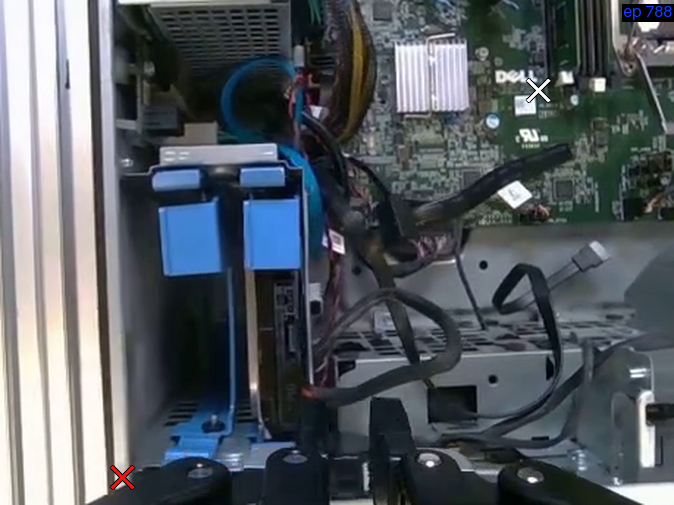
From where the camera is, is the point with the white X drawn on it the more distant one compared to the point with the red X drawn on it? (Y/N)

Y

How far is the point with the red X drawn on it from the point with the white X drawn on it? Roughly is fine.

Approximately 314 millimetres

